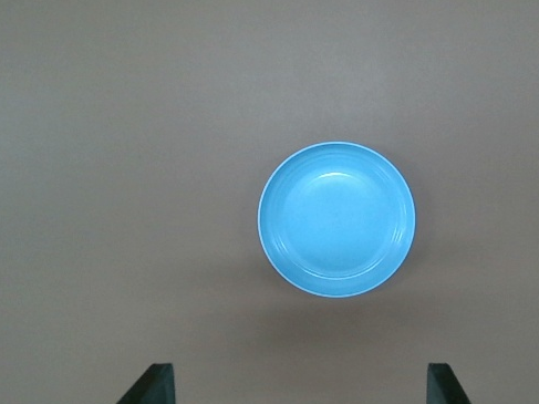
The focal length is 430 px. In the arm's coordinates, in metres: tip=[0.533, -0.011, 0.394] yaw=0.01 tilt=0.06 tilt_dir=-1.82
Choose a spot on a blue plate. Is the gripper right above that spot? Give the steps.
Blue plate: at (337, 205)
Going straight down, the gripper lands at: (325, 214)
Offset right in the picture ≈ 0.015 m
Offset up in the picture ≈ 0.012 m
Picture right, in the arm's axes = (cos(yaw), sin(yaw)) = (cos(0.01), sin(0.01)) = (1.000, 0.010)
Picture up, in the arm's axes = (-sin(yaw), cos(yaw)) = (-0.010, 1.000)
Move = offset right · picture right + offset up · picture up = 0.015 · (1.000, 0.010) + 0.012 · (-0.010, 1.000) = (0.015, 0.012) m
Goal = tip + move = (0.533, -0.011) + (0.015, 0.012) = (0.548, 0.001) m
Length of the move = √(0.015² + 0.012²) = 0.019 m
Lined up (within 0.02 m)? 0.019 < 0.02, so yes
